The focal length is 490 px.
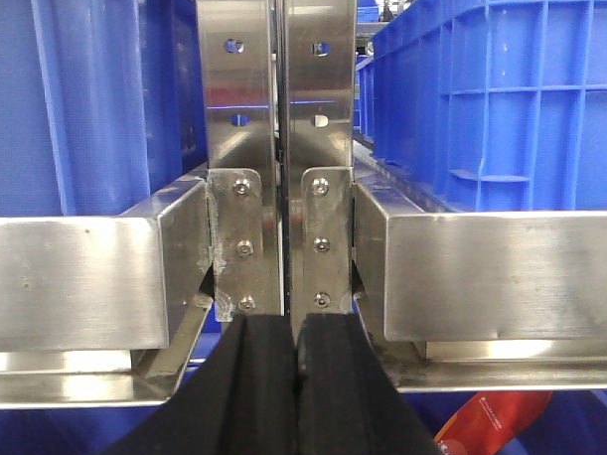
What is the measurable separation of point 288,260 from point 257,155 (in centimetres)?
8.4

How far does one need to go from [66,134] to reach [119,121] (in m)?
0.035

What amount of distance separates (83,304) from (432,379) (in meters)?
0.184

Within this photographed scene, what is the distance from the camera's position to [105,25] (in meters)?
0.266

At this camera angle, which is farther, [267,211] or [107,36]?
[267,211]

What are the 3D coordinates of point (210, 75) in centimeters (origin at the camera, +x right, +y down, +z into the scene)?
(-6.2, -10.1, 31.9)

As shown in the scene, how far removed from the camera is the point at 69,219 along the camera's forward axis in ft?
0.752

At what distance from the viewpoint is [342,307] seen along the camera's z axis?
1.278ft

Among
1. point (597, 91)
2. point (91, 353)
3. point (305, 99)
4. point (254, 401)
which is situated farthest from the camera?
point (305, 99)

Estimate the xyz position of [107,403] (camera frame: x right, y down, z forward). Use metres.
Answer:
(-0.103, 0.092, 0.260)

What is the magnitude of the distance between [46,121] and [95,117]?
0.086ft

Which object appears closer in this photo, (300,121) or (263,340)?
(263,340)

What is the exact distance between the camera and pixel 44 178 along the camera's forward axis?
0.893 ft

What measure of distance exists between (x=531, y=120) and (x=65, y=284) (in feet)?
0.881

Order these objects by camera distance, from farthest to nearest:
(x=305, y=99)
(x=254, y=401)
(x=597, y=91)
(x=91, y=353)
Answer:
(x=305, y=99)
(x=597, y=91)
(x=91, y=353)
(x=254, y=401)

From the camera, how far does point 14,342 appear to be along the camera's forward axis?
9.11 inches

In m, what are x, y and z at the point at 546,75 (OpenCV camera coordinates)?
(0.139, -0.087, 0.284)

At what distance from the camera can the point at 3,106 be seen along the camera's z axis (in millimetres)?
260

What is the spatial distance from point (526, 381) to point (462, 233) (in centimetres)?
7.6

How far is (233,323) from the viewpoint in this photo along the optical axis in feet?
0.351

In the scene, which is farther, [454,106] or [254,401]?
[454,106]

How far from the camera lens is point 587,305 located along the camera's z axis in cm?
24.5

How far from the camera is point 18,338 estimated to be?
0.232 meters
